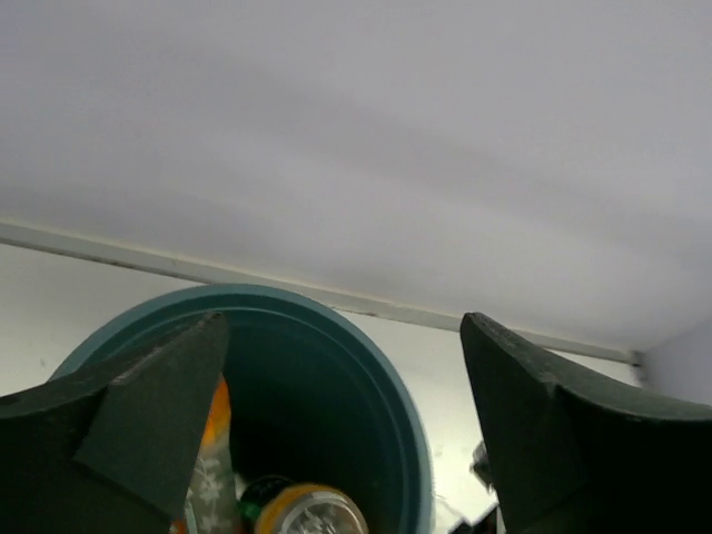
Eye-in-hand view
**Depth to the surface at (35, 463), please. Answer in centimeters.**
6.4 centimeters

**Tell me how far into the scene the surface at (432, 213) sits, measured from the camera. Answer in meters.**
0.540 meters

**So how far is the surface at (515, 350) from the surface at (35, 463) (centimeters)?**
9.5 centimeters

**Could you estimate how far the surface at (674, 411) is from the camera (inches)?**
2.5 inches

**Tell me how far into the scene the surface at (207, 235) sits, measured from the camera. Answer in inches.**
22.0 inches

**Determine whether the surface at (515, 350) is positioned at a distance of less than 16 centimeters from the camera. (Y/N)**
Y

